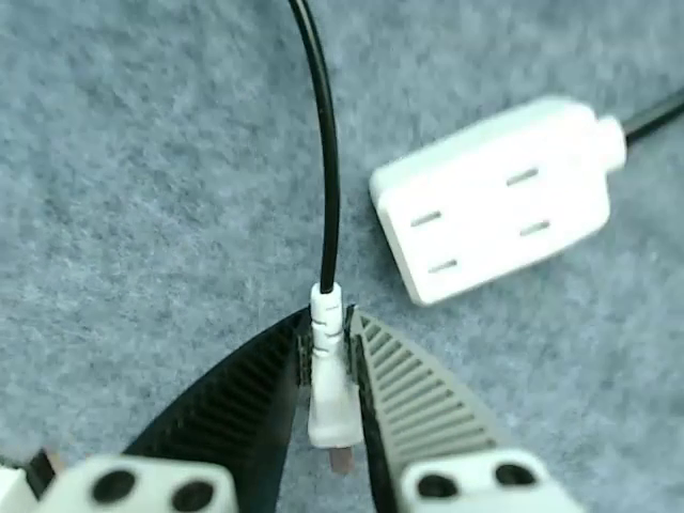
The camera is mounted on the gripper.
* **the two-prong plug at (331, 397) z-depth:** 13 centimetres
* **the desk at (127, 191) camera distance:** 12 centimetres
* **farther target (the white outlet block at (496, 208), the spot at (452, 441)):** the white outlet block at (496, 208)
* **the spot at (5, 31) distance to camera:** 11 centimetres
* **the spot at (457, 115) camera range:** 12 centimetres
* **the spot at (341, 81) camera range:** 11 centimetres
